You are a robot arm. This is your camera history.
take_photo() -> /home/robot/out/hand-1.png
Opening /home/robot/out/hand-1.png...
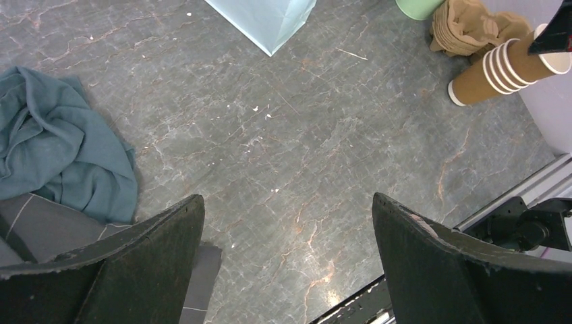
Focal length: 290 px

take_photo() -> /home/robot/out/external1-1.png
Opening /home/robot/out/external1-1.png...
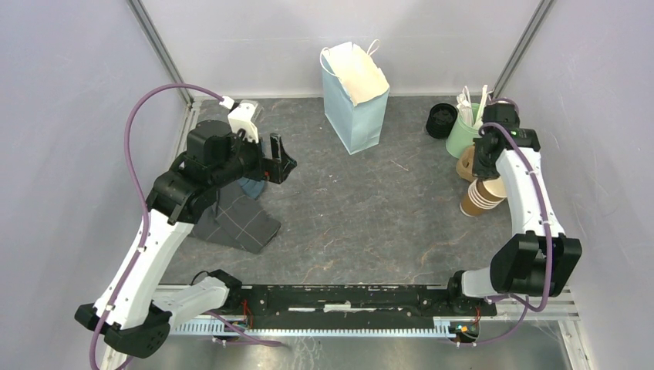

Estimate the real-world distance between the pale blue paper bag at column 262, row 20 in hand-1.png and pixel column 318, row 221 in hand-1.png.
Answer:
33.7cm
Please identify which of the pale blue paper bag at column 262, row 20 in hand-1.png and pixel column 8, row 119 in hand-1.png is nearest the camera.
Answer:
pixel column 8, row 119 in hand-1.png
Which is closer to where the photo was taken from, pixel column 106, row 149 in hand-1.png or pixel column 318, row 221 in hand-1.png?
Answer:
pixel column 106, row 149 in hand-1.png
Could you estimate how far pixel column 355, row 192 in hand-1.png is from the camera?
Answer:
51.8cm
